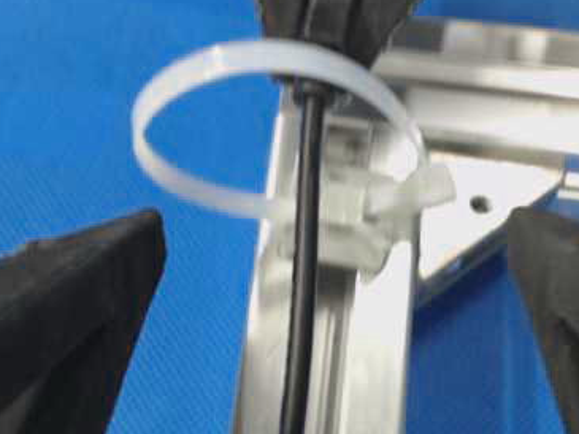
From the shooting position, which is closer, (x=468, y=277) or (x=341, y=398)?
(x=341, y=398)

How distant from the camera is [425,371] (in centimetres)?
20.1

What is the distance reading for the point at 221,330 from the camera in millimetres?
205

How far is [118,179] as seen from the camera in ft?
0.72

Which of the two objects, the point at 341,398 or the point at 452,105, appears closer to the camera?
the point at 341,398

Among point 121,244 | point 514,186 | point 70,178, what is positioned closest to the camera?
point 121,244

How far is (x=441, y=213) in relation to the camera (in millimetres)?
190

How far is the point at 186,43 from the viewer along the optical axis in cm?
23.5

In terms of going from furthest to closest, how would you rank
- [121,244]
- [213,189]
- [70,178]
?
[70,178], [213,189], [121,244]

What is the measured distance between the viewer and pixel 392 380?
6.72 inches

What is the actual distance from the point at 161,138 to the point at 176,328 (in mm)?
44

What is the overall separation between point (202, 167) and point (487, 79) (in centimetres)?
6.3

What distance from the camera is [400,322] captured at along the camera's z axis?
175 mm

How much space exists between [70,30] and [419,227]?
9.9 cm

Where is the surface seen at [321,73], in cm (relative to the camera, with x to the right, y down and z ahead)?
(0.4, -2.0, 14.1)

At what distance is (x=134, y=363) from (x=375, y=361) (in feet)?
0.17

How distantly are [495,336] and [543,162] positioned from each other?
0.04m

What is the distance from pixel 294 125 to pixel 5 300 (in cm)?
9.3

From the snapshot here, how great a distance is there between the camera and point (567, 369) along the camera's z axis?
0.427 feet

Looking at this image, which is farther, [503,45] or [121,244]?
[503,45]

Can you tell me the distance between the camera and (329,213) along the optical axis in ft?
0.59

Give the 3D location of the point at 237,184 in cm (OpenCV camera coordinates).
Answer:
(-1.1, -0.7, 21.9)

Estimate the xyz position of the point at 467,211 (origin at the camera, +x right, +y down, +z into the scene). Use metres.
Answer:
(0.033, -0.001, 0.191)
